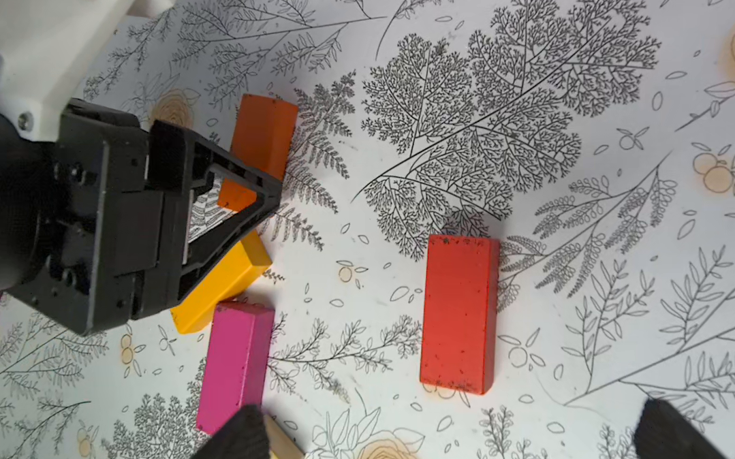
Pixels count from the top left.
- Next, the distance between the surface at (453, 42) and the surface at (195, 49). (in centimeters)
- Looks like 18.0 centimetres.
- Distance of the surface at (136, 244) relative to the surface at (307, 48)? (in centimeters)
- Looks like 13.7 centimetres.
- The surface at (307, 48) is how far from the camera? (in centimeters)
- 26.3 centimetres from the camera.
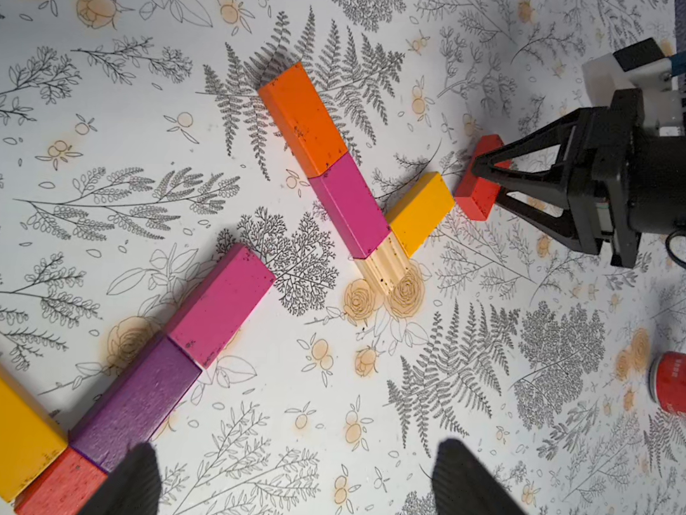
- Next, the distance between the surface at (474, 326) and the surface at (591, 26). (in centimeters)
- Looks like 33.5 centimetres.
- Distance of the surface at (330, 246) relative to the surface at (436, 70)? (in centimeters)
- Looks like 16.3 centimetres.
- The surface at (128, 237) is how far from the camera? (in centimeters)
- 21.0 centimetres from the camera.
